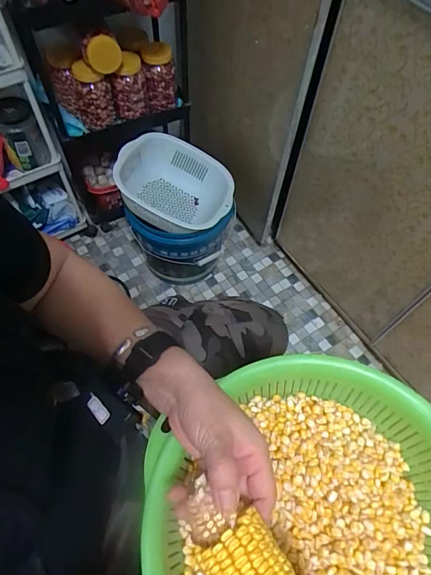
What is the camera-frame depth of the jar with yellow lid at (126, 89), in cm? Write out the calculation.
Edge pixels: (122, 51), (136, 118)
Physical size across the view ≈ 16.8 cm
Size in the image = √((136 - 122)² + (118 - 51)²) = 68 px
Focal length ≈ 390 px
Distance = focal length · physical size / size in the image = 390 · 16.8 / 68 = 96.4 cm
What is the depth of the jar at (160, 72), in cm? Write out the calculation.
Edge pixels: (153, 41), (164, 110)
Physical size across the view ≈ 17.6 cm
Size in the image = √((164 - 153)² + (110 - 41)²) = 70 px
Distance = focal length · physical size / size in the image = 390 · 17.6 / 70 = 98.1 cm
